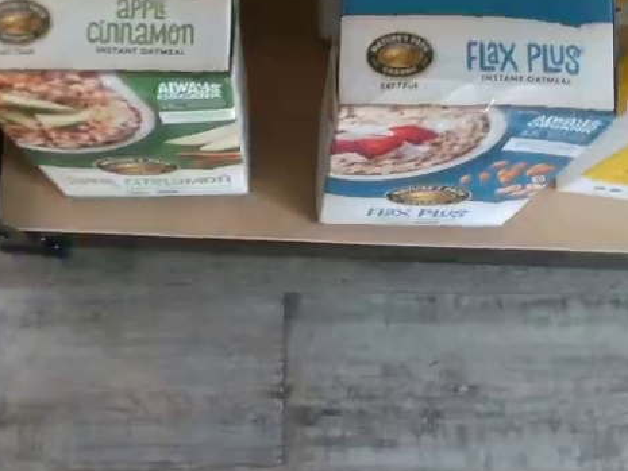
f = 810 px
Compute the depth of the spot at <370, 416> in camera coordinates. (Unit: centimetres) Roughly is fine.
about 62 centimetres
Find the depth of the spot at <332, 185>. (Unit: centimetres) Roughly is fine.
about 47 centimetres
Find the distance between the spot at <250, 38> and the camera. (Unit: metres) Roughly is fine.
about 0.58 metres
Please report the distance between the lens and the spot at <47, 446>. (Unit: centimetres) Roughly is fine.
about 61 centimetres
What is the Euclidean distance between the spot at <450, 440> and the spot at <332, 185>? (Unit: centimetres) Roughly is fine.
about 25 centimetres
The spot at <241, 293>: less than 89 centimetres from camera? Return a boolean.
true
